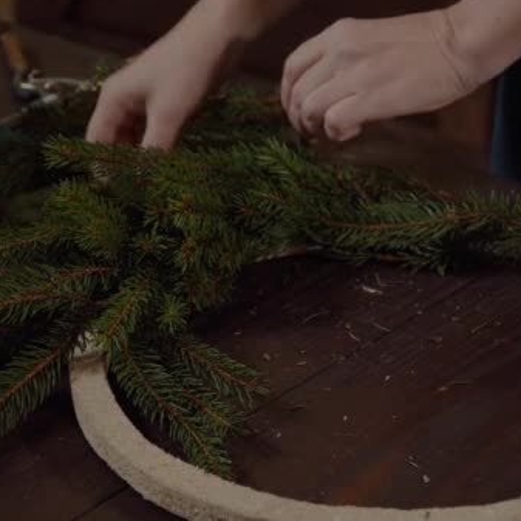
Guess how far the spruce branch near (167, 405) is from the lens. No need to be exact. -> 977 millimetres
